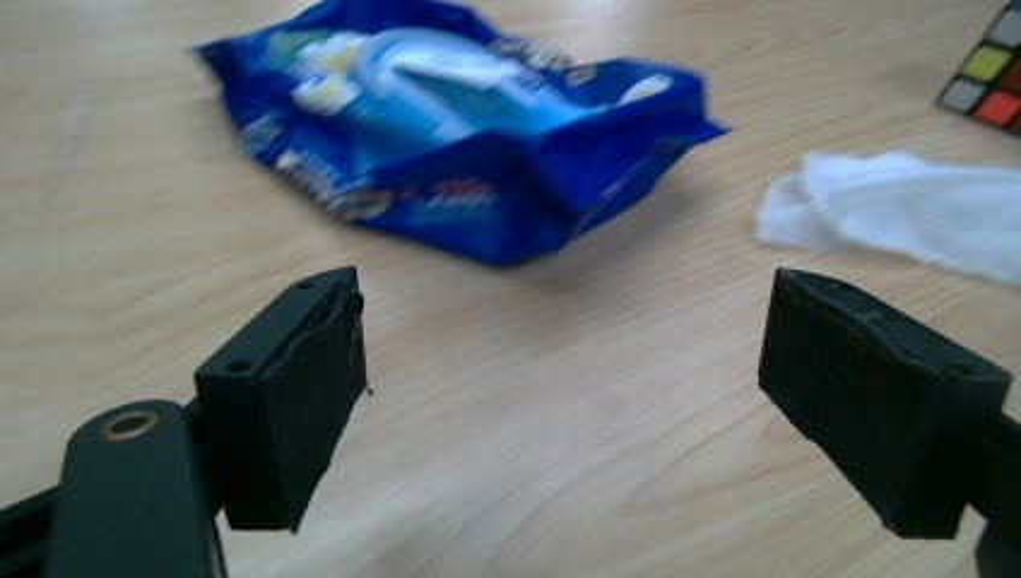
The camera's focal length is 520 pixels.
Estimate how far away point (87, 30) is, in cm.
28.9
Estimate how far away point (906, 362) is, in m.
0.07
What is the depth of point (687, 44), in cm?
33.9
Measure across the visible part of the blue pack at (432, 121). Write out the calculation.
Physical span ≈ 19.6 cm
Opposite edges: (201, 56), (653, 185)
Apparent span = √((653 − 201)² + (185 − 56)²) = 470 px
